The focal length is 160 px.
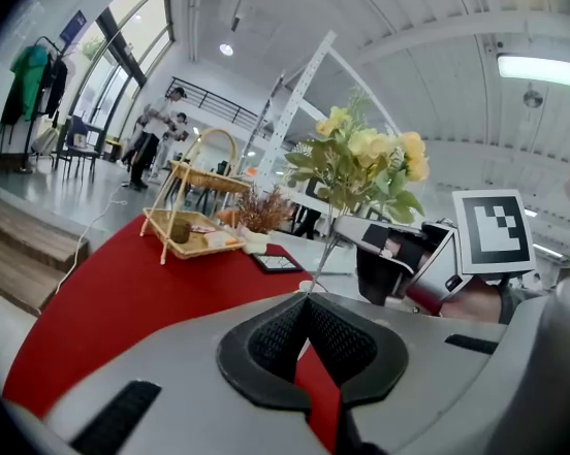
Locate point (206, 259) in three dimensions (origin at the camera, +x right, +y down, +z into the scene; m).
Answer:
(-0.208, 0.085, 0.393)

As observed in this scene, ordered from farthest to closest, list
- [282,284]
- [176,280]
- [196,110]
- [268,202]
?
[196,110], [268,202], [282,284], [176,280]

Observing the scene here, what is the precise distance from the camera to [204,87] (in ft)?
12.553

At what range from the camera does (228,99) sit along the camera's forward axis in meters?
4.241

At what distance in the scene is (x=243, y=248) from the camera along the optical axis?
1.721 ft

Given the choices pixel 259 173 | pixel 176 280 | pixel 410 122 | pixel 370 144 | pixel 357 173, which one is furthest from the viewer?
pixel 410 122

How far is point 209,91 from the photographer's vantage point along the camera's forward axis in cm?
393.1

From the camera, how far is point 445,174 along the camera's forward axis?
2271 mm

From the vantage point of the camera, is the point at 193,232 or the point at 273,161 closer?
the point at 193,232

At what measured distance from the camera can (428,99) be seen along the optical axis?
1.095 m

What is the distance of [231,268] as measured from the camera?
403 millimetres

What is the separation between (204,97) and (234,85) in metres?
1.089

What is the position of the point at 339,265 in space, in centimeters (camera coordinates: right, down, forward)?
(44.6, 32.5, 124.0)

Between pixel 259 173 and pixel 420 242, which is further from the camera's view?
pixel 259 173

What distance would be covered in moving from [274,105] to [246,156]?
0.454 metres

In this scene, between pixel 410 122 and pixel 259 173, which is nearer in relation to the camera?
pixel 259 173

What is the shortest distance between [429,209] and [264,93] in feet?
20.888

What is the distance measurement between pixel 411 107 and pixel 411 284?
268.0 centimetres

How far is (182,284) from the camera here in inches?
10.85

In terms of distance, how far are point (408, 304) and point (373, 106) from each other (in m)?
1.265

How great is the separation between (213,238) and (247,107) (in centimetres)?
593.9

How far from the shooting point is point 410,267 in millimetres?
103

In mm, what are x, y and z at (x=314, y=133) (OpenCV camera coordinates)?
(173, -582, 856)
